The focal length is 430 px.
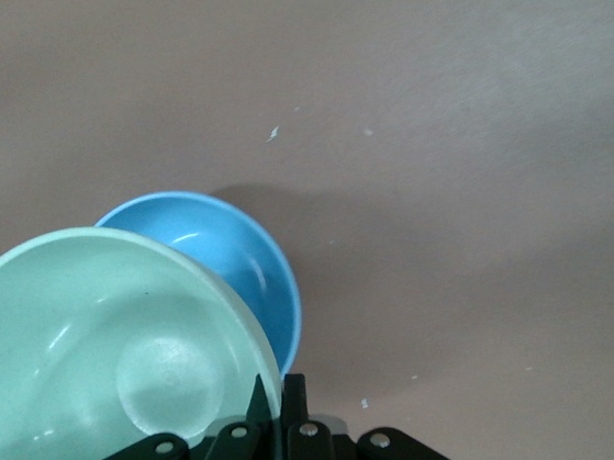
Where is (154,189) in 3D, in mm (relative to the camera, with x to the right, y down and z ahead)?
(-100, -27, 280)

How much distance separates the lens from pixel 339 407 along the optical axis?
0.893 feet

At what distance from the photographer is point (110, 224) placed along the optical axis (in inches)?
9.14

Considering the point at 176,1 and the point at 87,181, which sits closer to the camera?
the point at 176,1

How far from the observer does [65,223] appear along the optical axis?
29.1 cm

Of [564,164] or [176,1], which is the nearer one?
[564,164]

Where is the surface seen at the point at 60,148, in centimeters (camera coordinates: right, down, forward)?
(-16.5, -5.5, 28.6)

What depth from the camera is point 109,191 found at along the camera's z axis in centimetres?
28.5

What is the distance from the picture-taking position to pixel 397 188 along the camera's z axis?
0.259 metres

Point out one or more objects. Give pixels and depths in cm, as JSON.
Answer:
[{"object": "green bowl", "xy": [89, 340], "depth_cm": 18.1}, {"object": "blue bowl", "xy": [245, 257], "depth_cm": 25.8}]

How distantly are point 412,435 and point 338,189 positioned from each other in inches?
6.47

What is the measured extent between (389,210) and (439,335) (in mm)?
84

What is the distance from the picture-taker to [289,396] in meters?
0.138

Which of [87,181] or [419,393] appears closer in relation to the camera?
[419,393]

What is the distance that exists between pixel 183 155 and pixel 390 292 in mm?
158

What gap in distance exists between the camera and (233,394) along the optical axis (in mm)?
182

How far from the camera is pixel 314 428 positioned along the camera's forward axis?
0.116 meters

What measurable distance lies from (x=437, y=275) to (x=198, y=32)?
8.28 inches
